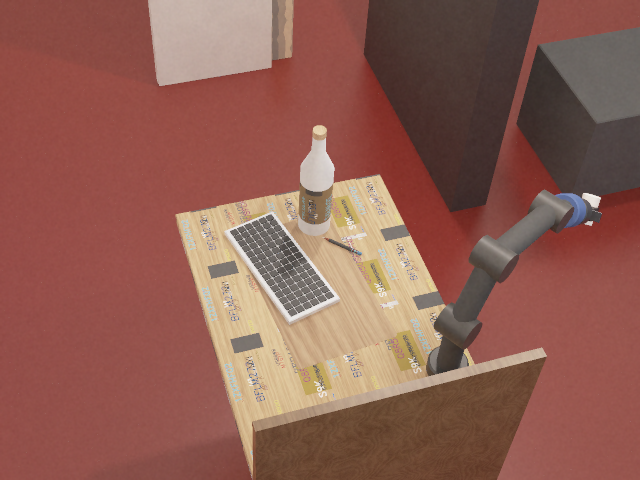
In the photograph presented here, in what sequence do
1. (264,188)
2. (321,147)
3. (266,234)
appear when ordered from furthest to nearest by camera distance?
1. (264,188)
2. (266,234)
3. (321,147)

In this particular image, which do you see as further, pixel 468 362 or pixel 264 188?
pixel 264 188

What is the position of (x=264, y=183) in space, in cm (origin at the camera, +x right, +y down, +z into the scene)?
(-19.5, -19.9, 330.1)

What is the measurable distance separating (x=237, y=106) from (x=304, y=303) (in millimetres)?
1656

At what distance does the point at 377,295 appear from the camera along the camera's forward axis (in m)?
2.11

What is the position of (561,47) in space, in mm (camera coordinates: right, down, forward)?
(841, -671, 3272)

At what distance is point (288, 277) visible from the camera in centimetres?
210.7

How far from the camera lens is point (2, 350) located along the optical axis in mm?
2798

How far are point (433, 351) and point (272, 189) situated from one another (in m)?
1.43

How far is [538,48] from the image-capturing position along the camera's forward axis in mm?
3283

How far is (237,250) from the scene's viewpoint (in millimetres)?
2163

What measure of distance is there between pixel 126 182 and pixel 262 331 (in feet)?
4.65

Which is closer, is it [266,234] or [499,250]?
[499,250]

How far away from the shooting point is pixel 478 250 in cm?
177.8

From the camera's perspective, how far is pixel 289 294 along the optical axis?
207.6 cm

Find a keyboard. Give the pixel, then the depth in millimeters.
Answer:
(281, 267), 2125 millimeters

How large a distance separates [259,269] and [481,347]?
1.03 m

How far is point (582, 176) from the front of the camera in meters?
3.21
